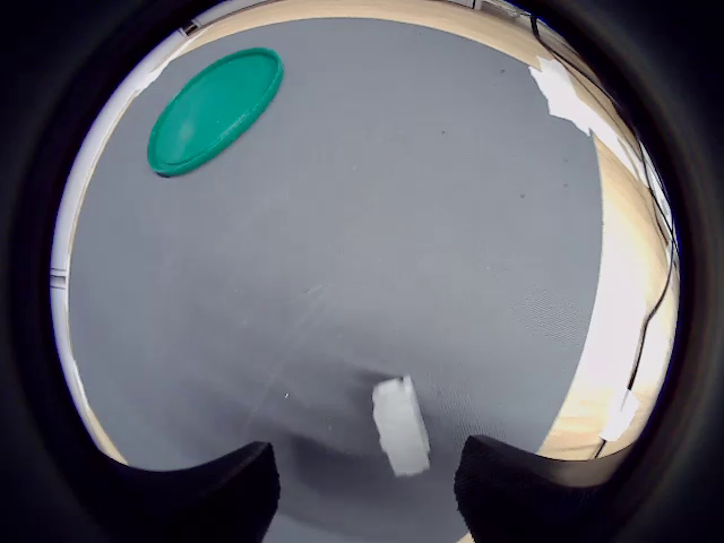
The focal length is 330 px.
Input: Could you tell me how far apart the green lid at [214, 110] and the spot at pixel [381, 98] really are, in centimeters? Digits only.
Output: 7.9
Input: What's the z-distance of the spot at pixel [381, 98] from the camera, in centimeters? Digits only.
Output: 10.4
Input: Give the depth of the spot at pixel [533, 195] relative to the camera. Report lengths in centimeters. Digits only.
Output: 9.5
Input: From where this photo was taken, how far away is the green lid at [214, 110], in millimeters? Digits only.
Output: 109
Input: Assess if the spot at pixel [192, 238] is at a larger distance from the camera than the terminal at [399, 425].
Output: Yes.
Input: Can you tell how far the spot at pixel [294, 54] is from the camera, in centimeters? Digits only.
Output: 11.2
